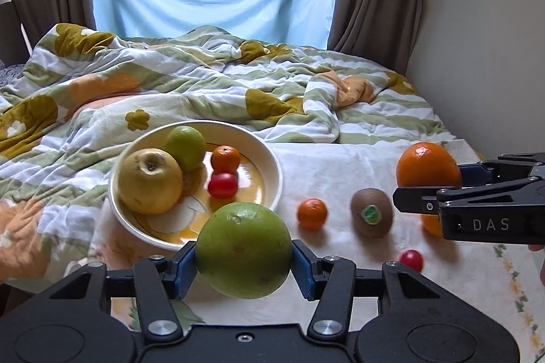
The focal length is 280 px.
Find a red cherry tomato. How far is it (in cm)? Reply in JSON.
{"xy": [222, 186], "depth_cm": 30.1}
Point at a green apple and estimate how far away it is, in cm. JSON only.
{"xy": [243, 250], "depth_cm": 11.7}
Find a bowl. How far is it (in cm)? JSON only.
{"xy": [170, 230], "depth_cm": 28.0}
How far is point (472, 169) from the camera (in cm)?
16.9
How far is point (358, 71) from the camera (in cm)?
105.8
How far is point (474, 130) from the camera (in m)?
0.806
